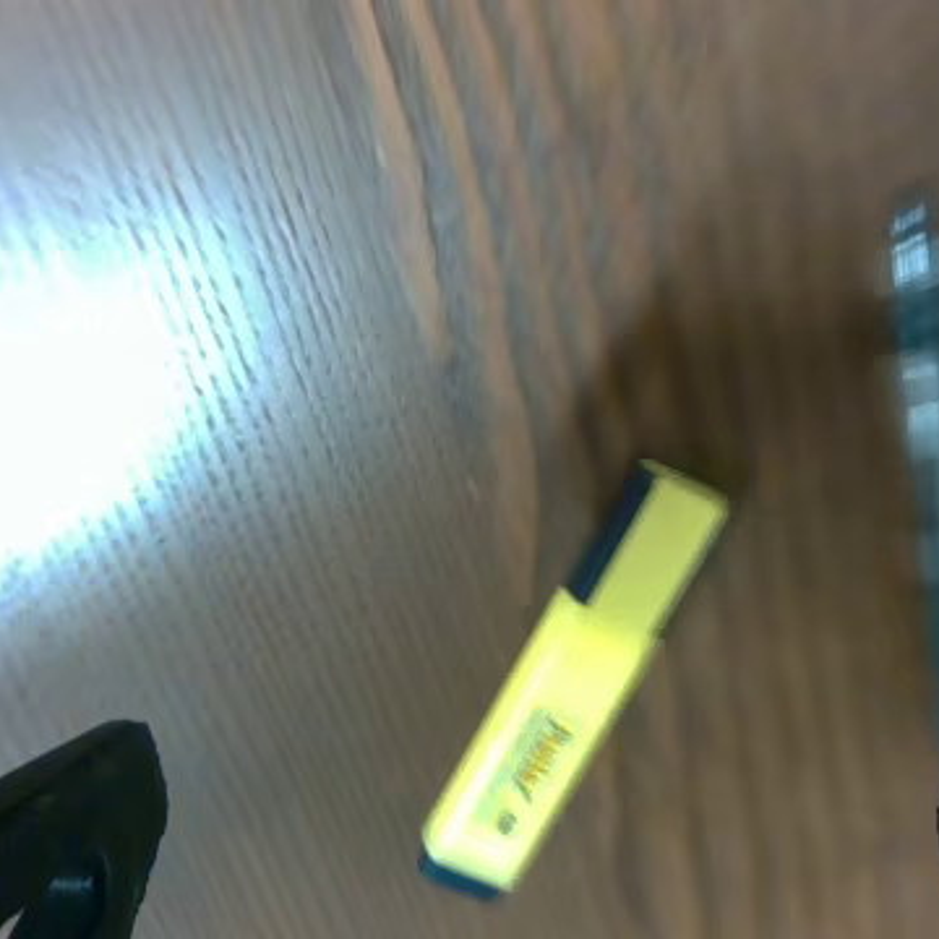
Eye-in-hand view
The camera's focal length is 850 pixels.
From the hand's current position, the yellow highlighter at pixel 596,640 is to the right.
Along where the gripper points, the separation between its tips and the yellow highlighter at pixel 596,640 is 85 mm.
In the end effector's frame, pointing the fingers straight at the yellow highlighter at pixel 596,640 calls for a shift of 12 mm to the right and 47 mm down.
